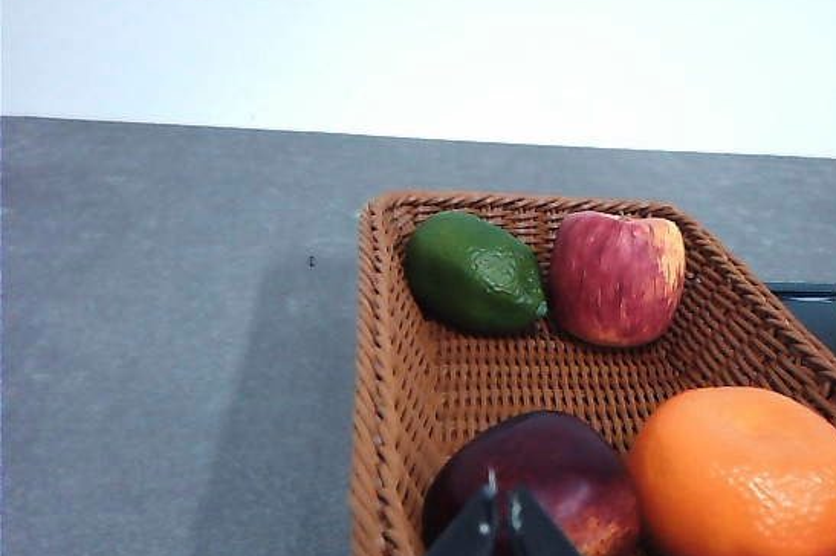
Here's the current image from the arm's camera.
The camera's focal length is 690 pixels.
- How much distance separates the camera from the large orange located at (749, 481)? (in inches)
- Approx. 8.5 inches
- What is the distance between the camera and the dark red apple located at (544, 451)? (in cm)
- Approx. 21.2 centimetres
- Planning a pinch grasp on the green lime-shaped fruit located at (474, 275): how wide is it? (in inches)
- Approx. 2.2 inches
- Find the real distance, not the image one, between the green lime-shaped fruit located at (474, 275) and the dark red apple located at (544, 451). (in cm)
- Approx. 15.5 centimetres
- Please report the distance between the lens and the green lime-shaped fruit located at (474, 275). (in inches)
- Approx. 13.7 inches
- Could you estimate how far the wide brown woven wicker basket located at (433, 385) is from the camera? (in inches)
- Approx. 13.0 inches
